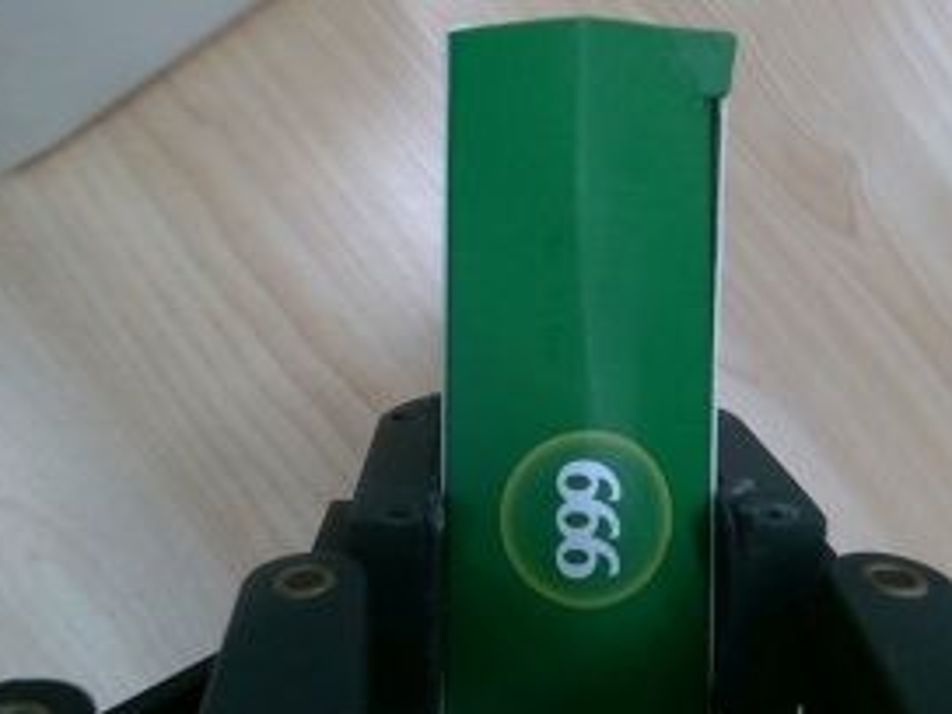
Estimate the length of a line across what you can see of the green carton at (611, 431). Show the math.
True size ≈ 2.9 cm
Opposite edges: (445, 428), (711, 434)
Size in pixels = sqrt((711 - 445)^2 + (434 - 428)^2) = 266 px
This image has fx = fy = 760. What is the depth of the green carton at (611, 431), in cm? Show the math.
Distance = focal length * true size / size in pixels = 760 * 2.9 / 266 = 8.3 cm
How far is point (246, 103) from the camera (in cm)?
24.9
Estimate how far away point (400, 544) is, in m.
0.077
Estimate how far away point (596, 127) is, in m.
0.082
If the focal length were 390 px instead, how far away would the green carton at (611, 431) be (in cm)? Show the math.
Distance = focal length * true size / size in pixels = 390 * 2.9 / 266 = 4.3 cm
